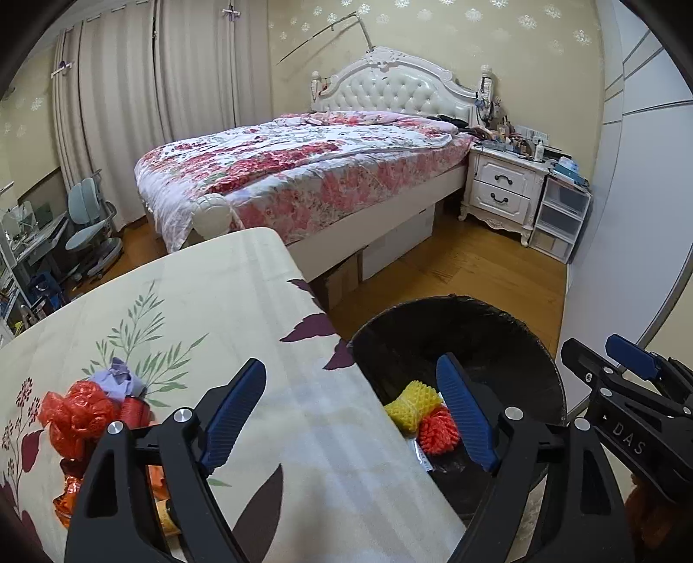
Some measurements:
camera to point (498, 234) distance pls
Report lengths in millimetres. The range from the camera to point (498, 234) is 1625 millimetres.
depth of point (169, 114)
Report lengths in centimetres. From the lens, point (169, 114) is about 176.3 centimetres away.
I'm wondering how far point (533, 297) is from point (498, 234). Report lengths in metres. The distance separating point (498, 234) and point (533, 297) is roughly 0.651 metres.
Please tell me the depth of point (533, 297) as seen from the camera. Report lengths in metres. Point (533, 297) is at a depth of 1.145 metres.
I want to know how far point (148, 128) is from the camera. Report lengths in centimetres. The range from the camera to point (148, 128) is 167.1 centimetres.
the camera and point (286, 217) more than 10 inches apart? yes
